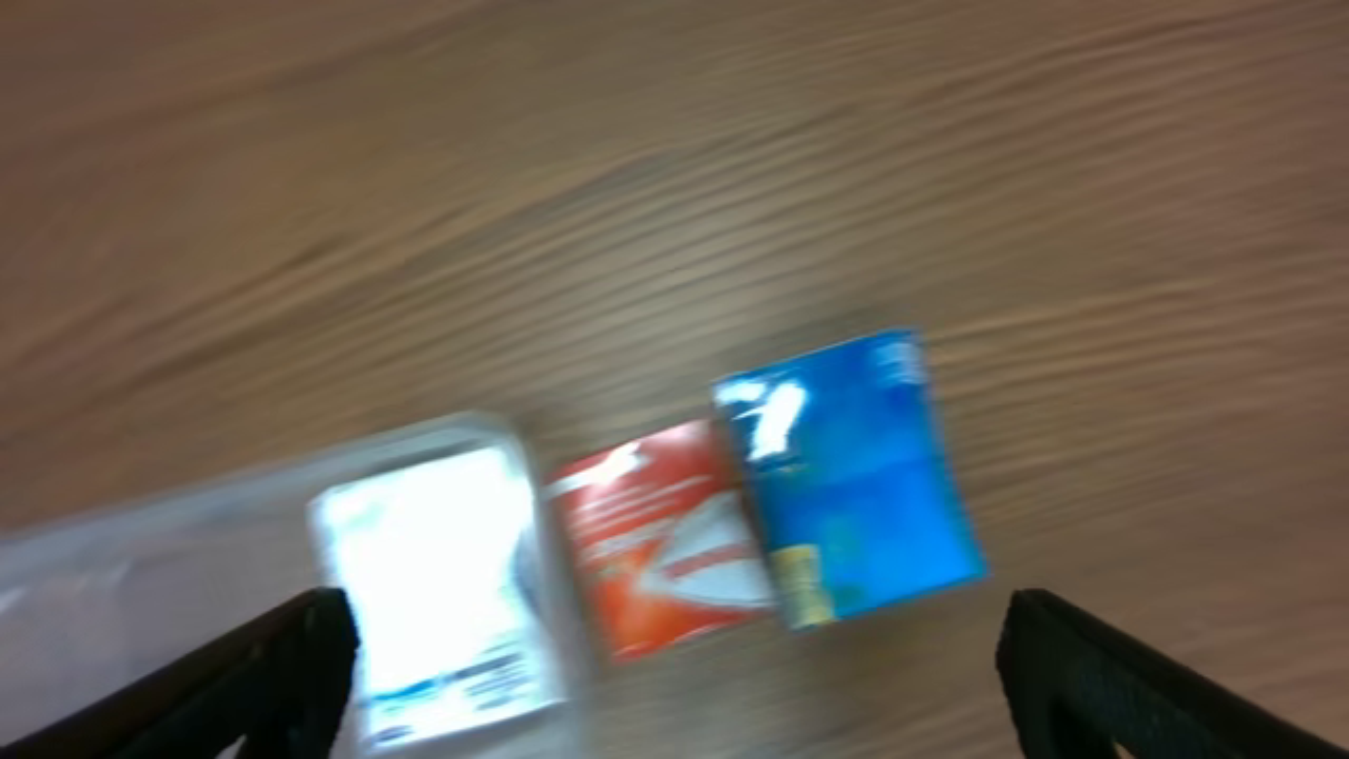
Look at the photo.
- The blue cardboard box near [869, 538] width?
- 83 mm
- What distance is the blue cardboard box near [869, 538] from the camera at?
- 288 mm
